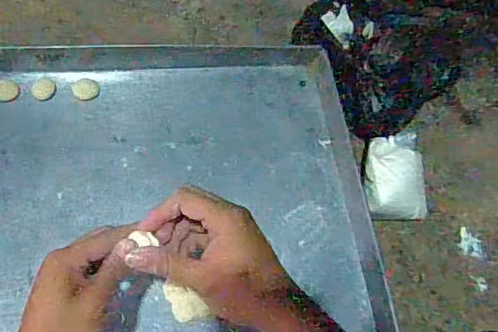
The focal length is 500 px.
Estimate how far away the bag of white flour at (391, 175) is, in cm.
66.0
